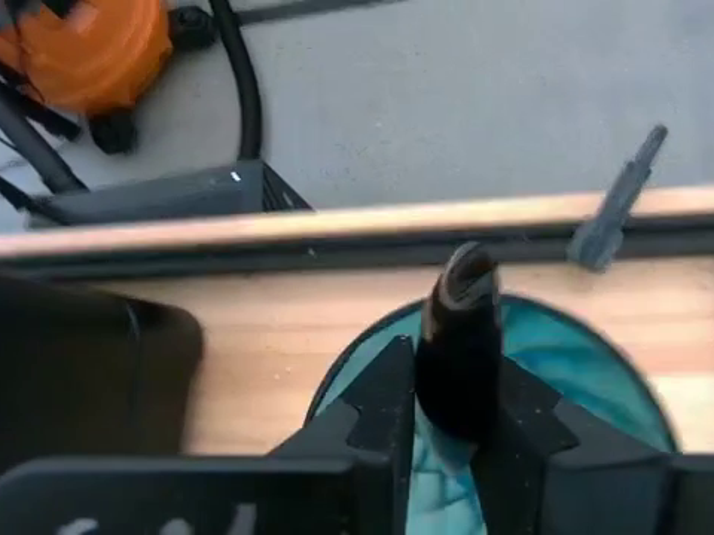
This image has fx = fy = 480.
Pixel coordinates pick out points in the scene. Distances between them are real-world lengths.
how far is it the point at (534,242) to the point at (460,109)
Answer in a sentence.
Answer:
I get 42.0 inches.
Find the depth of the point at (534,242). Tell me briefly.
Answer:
About 10.9 inches from the camera.
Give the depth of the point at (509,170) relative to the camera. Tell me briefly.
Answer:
Roughly 46.1 inches from the viewpoint.
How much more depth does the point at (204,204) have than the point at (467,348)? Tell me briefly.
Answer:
Something like 24.4 inches.
